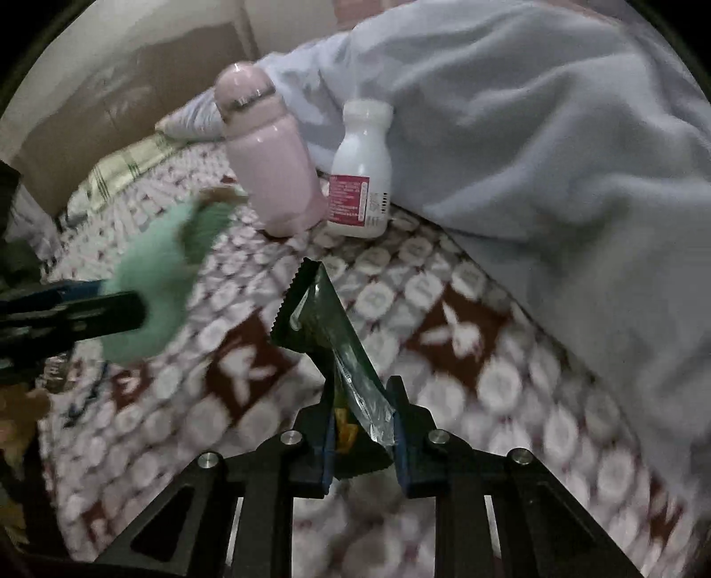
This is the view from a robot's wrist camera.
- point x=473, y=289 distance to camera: 0.168 m
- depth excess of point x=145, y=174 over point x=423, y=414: 0.543 m
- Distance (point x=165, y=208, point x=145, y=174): 0.548 m
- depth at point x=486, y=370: 0.135 m
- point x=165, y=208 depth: 0.364 m
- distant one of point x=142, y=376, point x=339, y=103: point x=339, y=103
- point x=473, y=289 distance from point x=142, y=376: 0.260 m
